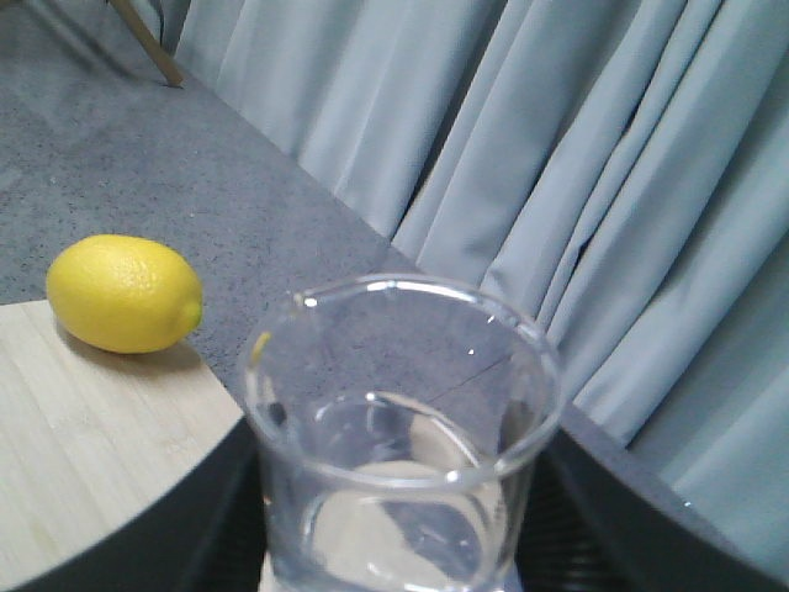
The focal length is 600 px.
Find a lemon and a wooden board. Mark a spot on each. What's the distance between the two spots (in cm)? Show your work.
Lemon: at (125, 295), depth ≈ 31.4 cm
Wooden board: at (102, 431), depth ≈ 30.7 cm
Gap in the image plane ≈ 6.9 cm
Depth gap = 31.4 - 30.7 = 0.7 cm
Distance = sqrt(gap in the image plane^2 + depth gap^2) = sqrt(6.9^2 + 0.7^2) = 6.9 cm
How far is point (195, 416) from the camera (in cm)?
33.9
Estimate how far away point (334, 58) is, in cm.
75.1
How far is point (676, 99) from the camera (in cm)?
48.2
